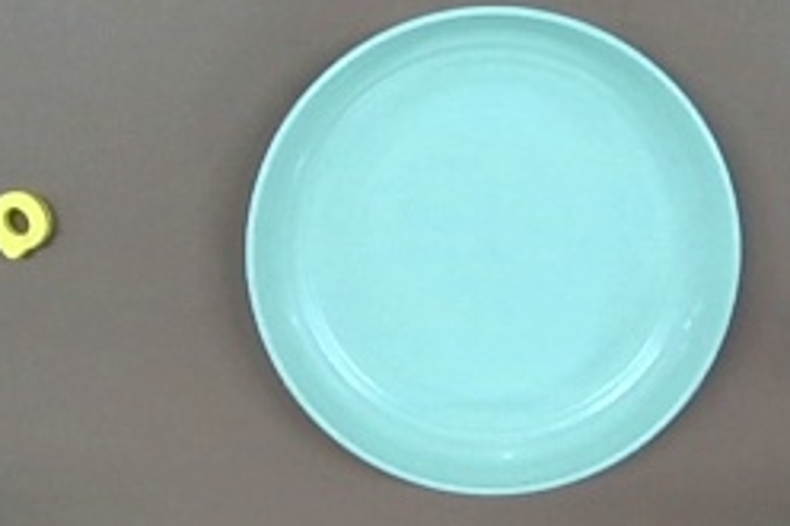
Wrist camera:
Question: how wide the pale green plate located at column 495, row 250 is, in centimeters?
Answer: 20.0

